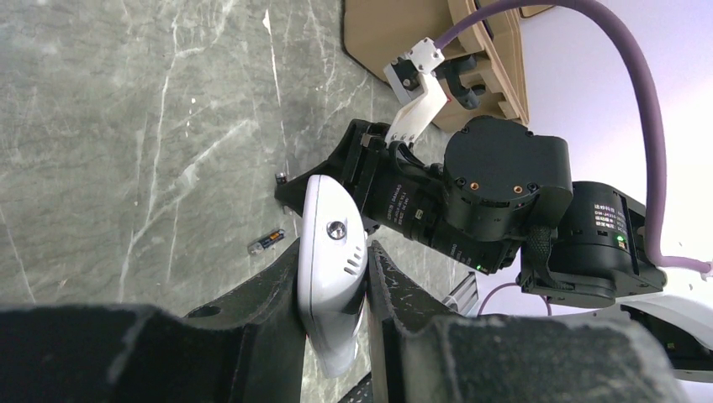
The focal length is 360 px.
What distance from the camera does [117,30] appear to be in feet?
0.80

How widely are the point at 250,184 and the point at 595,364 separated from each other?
0.32 metres

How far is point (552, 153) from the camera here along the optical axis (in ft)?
0.65

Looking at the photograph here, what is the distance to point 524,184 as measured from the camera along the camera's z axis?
0.19m

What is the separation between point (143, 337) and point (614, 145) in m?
0.89

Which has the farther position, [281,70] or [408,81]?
[281,70]

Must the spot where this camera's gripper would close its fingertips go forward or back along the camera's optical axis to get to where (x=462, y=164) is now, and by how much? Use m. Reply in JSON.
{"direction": "forward", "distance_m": 0.053}

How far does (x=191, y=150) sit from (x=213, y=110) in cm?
4.3

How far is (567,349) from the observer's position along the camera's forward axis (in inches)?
1.26

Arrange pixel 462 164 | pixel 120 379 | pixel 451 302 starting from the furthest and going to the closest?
1. pixel 451 302
2. pixel 462 164
3. pixel 120 379

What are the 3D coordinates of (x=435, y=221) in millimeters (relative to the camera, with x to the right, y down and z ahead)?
(58, 13, 267)

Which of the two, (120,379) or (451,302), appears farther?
(451,302)

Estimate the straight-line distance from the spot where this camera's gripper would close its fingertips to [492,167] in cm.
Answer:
10.2

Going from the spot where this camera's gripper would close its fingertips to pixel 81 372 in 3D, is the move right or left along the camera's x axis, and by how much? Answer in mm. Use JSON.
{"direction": "left", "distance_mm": 17}

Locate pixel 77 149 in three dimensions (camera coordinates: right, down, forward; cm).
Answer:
(-16.9, -3.3, 21.8)

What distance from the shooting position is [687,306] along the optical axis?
263 mm

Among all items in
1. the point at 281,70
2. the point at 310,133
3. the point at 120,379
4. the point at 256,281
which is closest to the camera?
the point at 120,379

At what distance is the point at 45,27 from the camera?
210mm

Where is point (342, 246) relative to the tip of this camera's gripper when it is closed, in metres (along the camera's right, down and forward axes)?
(0.002, -0.005, -0.042)

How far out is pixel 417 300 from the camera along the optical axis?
86 mm

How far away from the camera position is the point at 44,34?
20.9 cm

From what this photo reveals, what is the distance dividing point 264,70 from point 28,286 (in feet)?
0.85

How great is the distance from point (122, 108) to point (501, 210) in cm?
25.0

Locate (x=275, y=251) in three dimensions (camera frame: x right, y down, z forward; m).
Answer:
(-0.077, 0.046, 0.348)

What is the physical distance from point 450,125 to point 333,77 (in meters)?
0.37

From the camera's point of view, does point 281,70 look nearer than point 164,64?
No

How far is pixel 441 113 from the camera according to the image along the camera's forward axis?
27.38 inches
